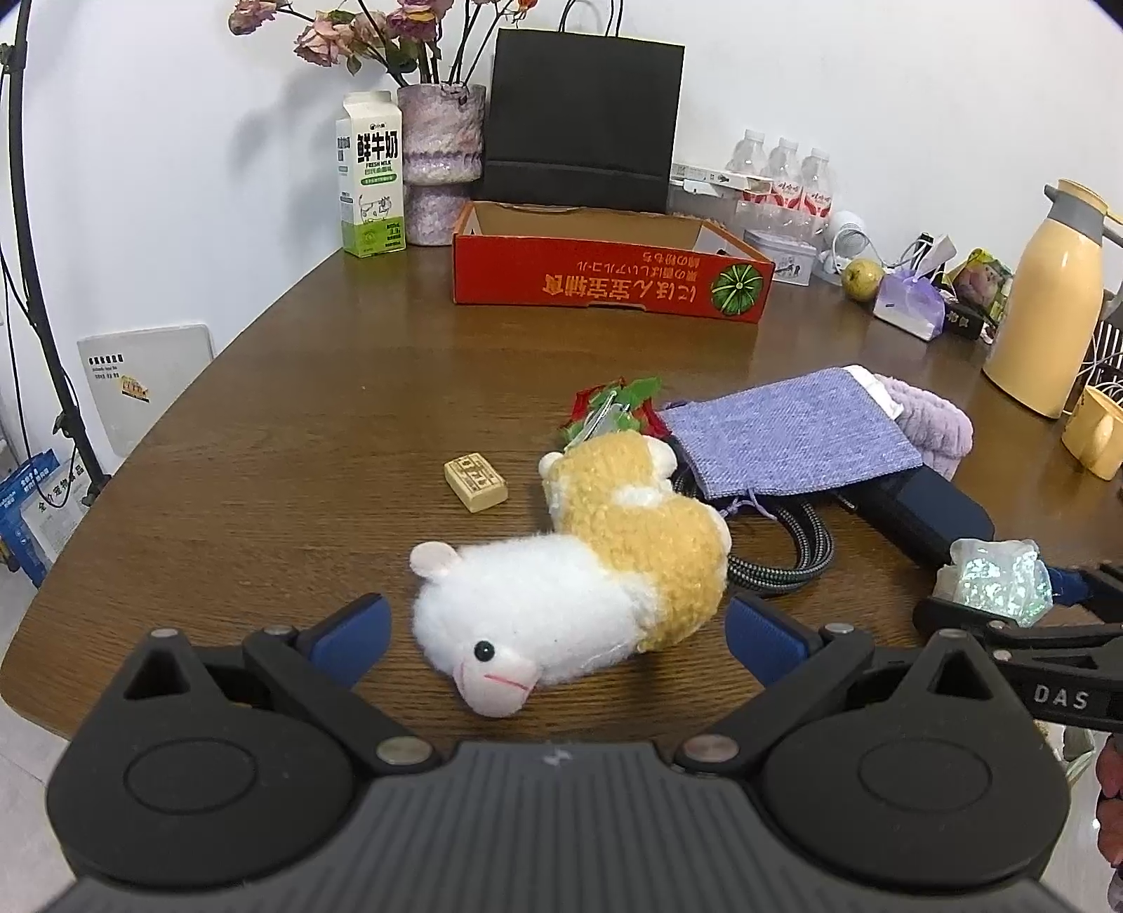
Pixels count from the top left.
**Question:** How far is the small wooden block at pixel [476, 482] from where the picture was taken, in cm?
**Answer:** Close to 26.2 centimeters.

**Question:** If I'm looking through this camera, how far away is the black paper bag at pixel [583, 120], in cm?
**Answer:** About 59.0 centimeters.

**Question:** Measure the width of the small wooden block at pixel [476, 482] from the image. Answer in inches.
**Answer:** Maybe 0.9 inches.

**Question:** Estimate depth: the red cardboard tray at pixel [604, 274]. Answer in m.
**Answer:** 0.482 meters or so.

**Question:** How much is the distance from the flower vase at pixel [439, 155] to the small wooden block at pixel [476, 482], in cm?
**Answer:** Close to 55.4 centimeters.

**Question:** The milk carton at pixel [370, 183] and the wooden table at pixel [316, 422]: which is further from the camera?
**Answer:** The milk carton sits farther back.

